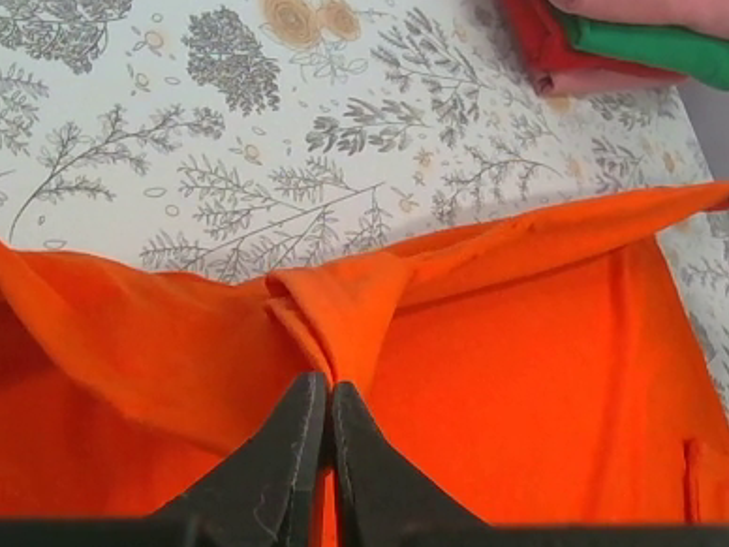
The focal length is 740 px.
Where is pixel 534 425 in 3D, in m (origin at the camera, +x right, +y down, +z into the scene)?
(0.105, 0.094, 0.458)

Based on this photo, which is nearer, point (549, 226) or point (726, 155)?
point (549, 226)

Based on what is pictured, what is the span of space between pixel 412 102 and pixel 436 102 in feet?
0.081

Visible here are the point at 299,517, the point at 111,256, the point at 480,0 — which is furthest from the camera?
the point at 480,0

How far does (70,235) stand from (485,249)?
22.9cm

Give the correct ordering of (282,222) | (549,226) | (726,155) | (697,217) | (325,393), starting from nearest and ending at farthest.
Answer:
(325,393)
(282,222)
(549,226)
(697,217)
(726,155)

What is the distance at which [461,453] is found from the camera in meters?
0.410

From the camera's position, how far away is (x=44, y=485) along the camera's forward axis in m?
0.253

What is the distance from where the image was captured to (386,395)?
1.266 feet

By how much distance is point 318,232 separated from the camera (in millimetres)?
395

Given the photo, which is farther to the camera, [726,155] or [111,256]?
[726,155]

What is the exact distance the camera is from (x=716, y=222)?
74.0 cm

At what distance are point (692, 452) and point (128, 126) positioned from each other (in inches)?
18.51

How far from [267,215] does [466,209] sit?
15.9cm

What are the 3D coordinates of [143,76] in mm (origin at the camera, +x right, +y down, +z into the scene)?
(-106, -94, 352)

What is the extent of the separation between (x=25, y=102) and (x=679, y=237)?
565 millimetres

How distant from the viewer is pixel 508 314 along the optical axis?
0.472 meters

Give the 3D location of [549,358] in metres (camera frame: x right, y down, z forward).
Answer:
(0.121, 0.056, 0.488)

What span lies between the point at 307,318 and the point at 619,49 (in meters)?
0.454

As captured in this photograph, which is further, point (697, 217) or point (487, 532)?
point (697, 217)

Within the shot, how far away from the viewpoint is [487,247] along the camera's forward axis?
16.84 inches

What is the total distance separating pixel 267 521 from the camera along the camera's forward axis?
0.076 metres

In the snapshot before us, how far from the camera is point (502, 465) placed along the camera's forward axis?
0.429 m
